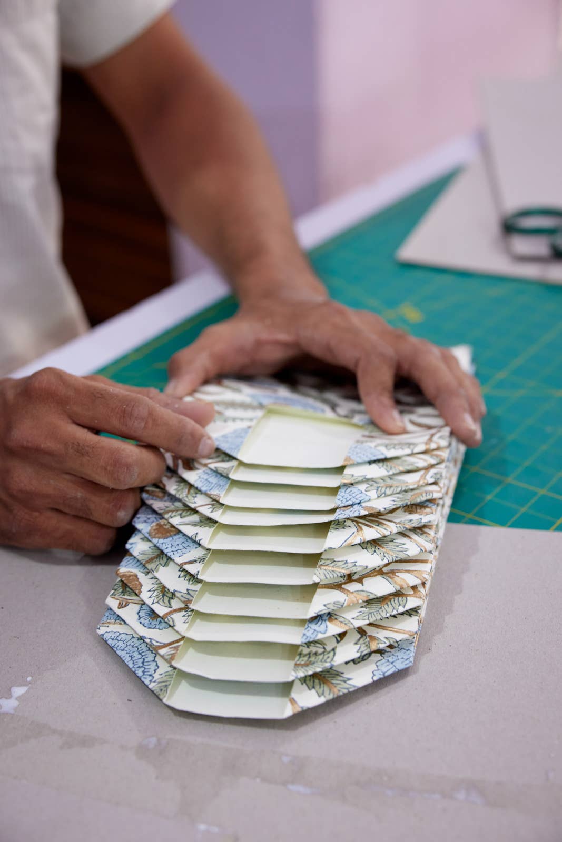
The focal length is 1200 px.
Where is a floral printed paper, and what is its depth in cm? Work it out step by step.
Pixel: (286, 558)
Endpoints: (149, 686), (435, 411)
Span in the image = sqrt((435 - 149)^2 + (686 - 411)^2) = 397 px
True span ≈ 22.0 cm
Depth = focal length * true span / span in the image = 1200 * 22.0 / 397 = 66.5 cm
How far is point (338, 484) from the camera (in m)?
0.682
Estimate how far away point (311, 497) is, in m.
0.683
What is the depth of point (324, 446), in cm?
72.1
